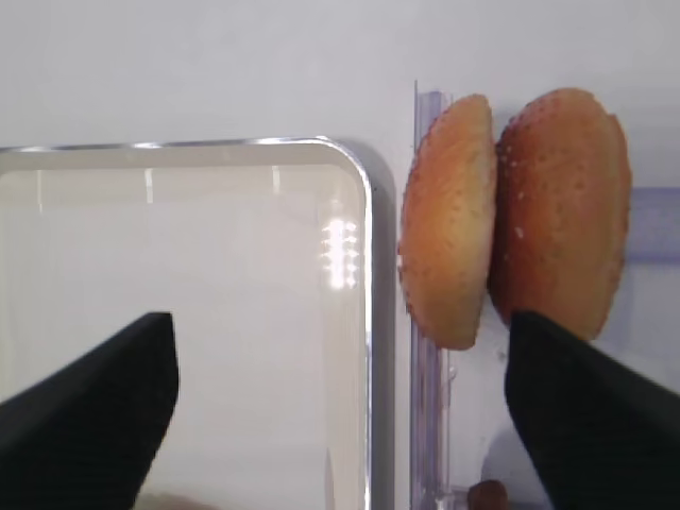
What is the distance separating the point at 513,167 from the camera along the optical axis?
0.17 m

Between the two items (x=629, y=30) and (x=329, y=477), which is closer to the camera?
(x=629, y=30)

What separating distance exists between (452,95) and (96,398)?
0.692 feet

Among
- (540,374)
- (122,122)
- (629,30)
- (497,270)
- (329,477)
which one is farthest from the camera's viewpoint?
(122,122)

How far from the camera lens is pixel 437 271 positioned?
159mm

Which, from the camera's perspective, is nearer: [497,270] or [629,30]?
[497,270]

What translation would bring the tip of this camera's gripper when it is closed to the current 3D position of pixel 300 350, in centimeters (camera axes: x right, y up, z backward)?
(-2.2, -3.3, -14.9)

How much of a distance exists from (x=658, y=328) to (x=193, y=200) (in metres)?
0.23

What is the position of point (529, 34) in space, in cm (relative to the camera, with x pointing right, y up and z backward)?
(8.5, 9.3, -23.7)

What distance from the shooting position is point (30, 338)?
1.025 feet

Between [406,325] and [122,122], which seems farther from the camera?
[122,122]

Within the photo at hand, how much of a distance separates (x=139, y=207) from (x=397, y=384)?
0.17 metres

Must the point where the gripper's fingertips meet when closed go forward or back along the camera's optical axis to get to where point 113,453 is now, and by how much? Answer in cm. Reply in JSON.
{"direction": "back", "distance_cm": 3.0}

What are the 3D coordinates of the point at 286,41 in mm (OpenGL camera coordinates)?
(-29, 101, -268)

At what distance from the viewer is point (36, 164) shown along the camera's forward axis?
301 millimetres

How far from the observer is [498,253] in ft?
0.56

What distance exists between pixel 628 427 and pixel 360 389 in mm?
198

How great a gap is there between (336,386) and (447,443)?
61 mm

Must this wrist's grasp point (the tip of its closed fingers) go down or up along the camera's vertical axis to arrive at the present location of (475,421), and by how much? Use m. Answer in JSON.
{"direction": "down", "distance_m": 0.063}

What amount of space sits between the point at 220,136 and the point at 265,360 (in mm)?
122

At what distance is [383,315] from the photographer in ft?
0.85

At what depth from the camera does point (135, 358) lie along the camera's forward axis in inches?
3.92

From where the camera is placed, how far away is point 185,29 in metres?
0.28

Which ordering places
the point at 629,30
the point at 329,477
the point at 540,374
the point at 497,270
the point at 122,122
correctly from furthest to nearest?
the point at 122,122
the point at 329,477
the point at 629,30
the point at 497,270
the point at 540,374

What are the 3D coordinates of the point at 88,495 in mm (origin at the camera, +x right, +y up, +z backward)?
(-40, -41, -83)

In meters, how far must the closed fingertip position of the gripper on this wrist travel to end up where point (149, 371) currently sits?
0.04

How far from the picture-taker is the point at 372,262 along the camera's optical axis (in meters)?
0.25
